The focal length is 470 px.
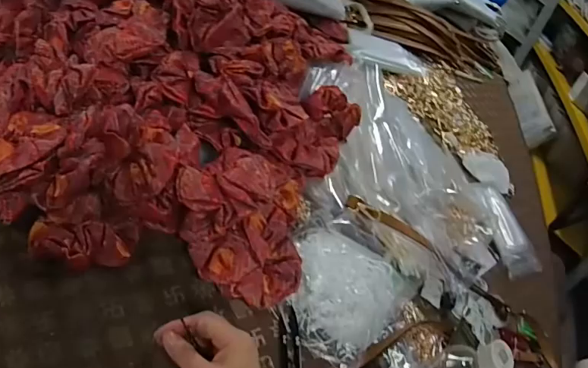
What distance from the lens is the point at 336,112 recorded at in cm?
65.8

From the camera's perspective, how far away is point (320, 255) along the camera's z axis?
51.5 centimetres

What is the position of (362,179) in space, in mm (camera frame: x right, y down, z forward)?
(96, -7, 644)

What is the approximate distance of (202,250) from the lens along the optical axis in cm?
45.6

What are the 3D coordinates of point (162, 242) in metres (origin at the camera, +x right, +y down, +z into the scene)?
(-0.137, 0.062, 0.471)

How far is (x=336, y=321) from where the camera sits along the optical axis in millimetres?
483

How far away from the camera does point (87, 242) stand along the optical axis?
0.404m

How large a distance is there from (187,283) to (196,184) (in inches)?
4.03

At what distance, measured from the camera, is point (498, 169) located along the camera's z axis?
894mm

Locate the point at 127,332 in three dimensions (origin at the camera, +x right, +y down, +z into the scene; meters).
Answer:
(-0.148, 0.138, 0.392)

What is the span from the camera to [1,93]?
43.6 cm

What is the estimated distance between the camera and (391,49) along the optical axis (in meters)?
0.988

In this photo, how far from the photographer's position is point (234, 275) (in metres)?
0.443
